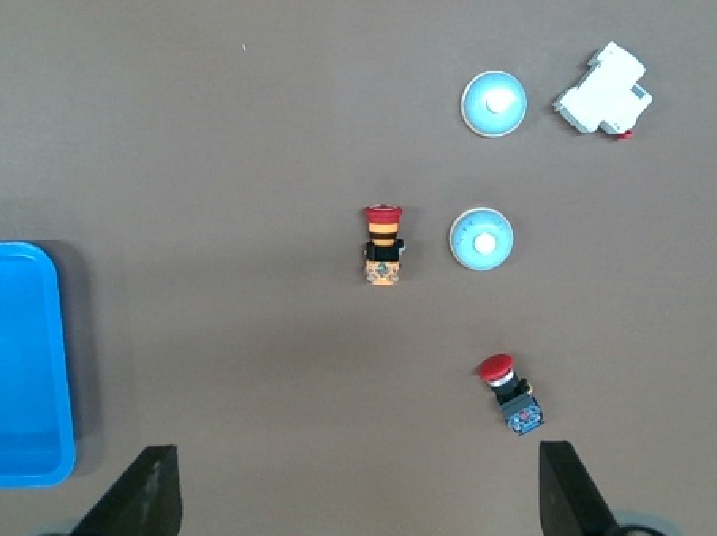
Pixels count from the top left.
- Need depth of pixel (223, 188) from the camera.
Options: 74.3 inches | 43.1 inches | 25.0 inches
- 25.0 inches
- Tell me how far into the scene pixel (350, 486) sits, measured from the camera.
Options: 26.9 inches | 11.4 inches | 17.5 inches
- 26.9 inches
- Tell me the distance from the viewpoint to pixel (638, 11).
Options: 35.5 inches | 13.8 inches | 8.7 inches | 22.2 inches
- 22.2 inches
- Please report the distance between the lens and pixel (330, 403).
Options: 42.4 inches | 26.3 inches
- 26.3 inches
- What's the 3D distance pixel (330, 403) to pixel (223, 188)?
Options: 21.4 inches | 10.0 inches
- 10.0 inches
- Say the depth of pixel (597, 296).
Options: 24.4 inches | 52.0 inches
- 24.4 inches
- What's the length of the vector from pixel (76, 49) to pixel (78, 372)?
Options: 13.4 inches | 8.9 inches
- 13.4 inches
